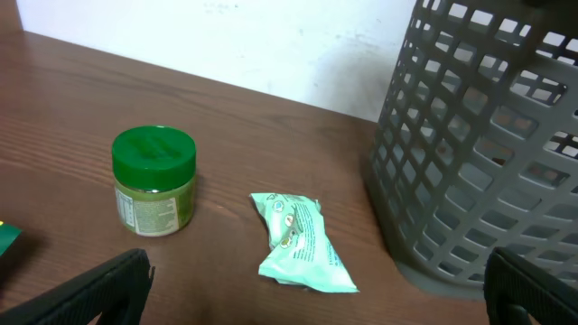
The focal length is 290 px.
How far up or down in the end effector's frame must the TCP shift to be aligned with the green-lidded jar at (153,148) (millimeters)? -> down by 24
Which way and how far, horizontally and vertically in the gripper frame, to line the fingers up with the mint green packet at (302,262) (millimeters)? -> right by 9, then down by 107
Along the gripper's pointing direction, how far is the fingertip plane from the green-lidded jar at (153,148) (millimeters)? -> 153
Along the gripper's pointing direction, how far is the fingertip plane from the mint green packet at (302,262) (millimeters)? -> 109
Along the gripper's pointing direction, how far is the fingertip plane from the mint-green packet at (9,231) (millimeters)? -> 85
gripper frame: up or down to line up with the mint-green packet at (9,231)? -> down
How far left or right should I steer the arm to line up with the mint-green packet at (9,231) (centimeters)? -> left by 19.1
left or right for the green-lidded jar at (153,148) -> left
